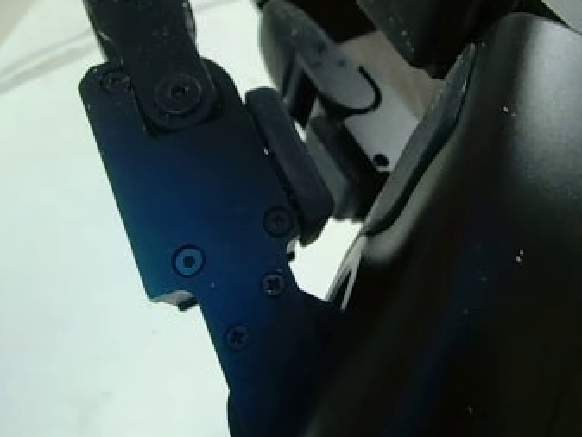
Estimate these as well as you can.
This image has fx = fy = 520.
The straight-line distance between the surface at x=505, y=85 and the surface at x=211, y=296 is 0.05 m.
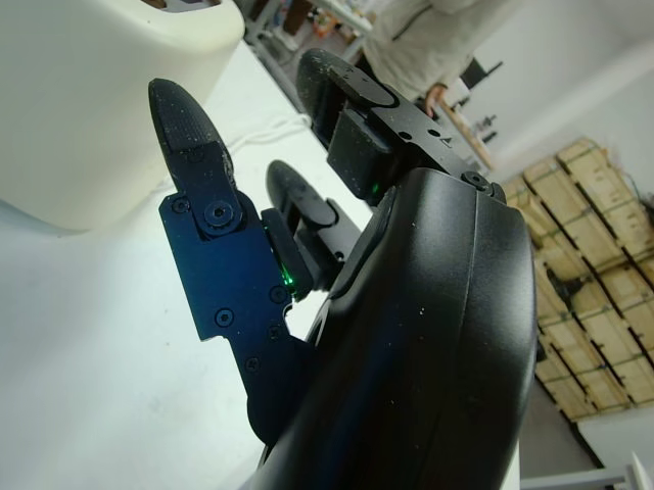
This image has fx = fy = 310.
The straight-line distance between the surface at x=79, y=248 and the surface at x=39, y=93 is 0.11 m.
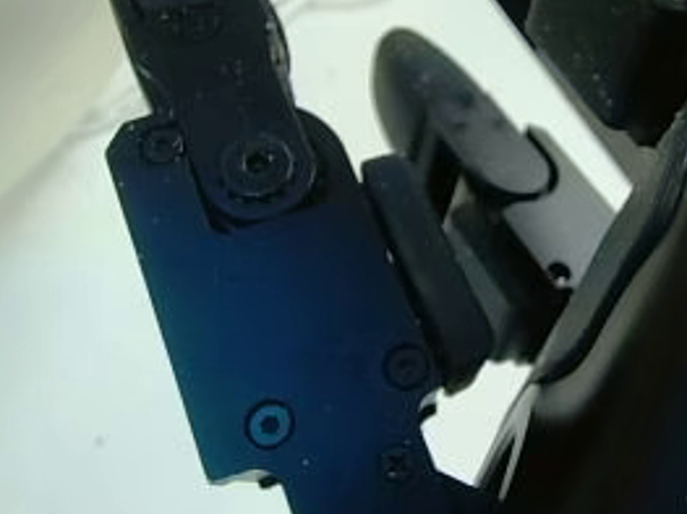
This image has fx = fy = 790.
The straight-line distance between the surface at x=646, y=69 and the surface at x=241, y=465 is 0.06 m.
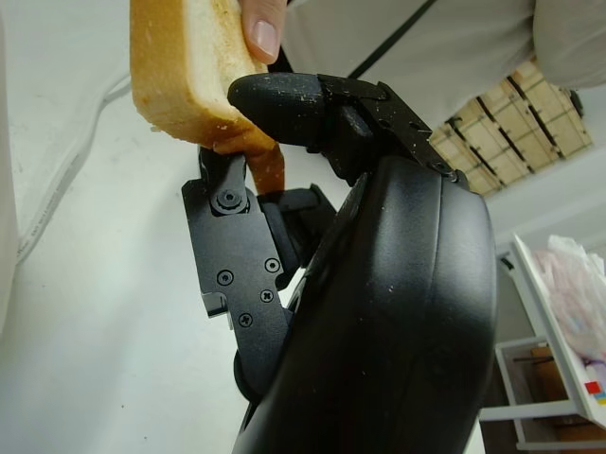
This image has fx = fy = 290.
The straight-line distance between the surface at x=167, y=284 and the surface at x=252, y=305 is 0.20 m.
